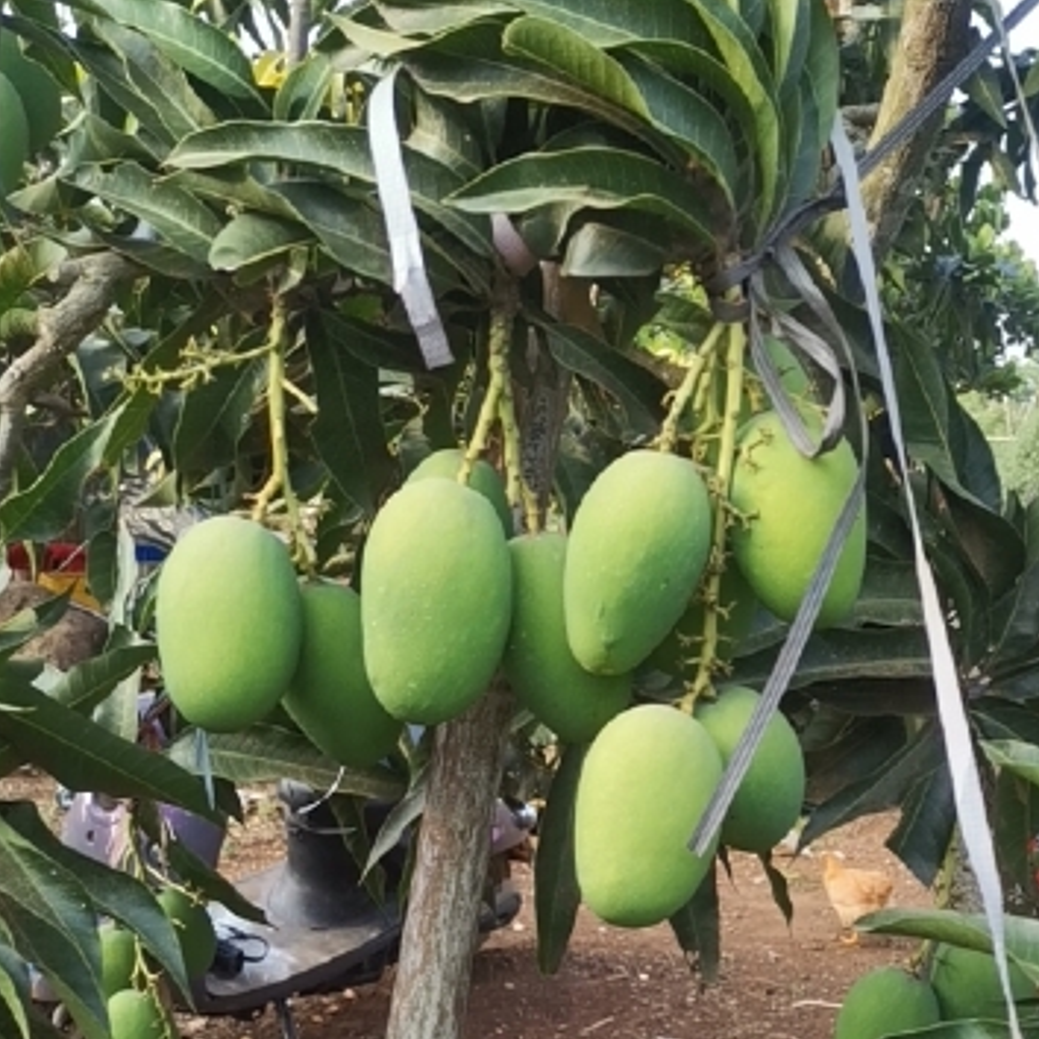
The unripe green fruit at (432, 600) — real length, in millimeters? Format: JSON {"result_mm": 118}
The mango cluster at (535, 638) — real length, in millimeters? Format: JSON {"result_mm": 335}
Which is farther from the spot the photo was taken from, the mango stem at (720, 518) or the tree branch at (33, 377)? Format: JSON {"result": "tree branch"}
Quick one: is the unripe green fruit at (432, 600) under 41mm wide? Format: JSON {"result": false}
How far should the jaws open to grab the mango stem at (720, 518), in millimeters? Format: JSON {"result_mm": 7}
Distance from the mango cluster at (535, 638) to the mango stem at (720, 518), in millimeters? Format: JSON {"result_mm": 112}
